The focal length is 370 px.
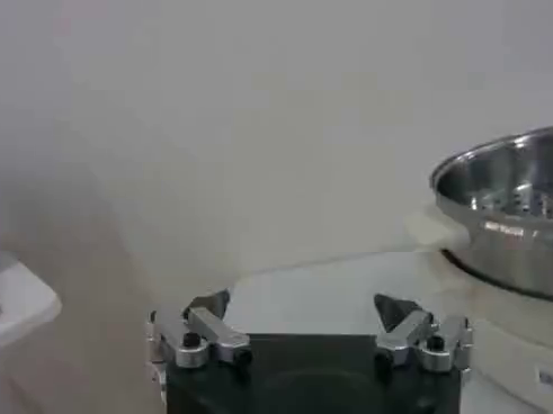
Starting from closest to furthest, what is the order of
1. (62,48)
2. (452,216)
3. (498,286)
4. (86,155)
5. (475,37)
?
1. (498,286)
2. (452,216)
3. (475,37)
4. (62,48)
5. (86,155)

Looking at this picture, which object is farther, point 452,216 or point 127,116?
point 127,116

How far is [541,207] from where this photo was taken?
1.474 ft

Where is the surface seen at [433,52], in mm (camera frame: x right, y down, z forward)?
(254, -251, 593)

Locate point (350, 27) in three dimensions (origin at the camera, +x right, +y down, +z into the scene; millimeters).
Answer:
(121, -292, 598)

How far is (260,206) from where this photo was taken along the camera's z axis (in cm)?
74.6

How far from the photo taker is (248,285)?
0.775m

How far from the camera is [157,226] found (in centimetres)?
79.5

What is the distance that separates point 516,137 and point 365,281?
0.332 metres

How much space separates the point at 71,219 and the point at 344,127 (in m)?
0.611

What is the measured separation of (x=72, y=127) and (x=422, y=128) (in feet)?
2.175

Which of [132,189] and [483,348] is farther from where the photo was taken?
[132,189]

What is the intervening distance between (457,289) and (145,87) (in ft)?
1.999

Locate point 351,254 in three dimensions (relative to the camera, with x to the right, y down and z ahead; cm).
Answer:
(15.5, 9.8, 75.8)

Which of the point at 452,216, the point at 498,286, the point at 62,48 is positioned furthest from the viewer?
the point at 62,48

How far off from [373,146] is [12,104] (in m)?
0.697

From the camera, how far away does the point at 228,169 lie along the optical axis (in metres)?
0.725

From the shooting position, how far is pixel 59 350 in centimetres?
97.5

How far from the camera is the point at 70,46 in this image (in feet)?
2.214

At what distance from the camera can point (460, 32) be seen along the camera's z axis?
57.5cm

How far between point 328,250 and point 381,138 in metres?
0.248

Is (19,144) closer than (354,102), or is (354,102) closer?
(354,102)

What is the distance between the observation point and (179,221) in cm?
78.3
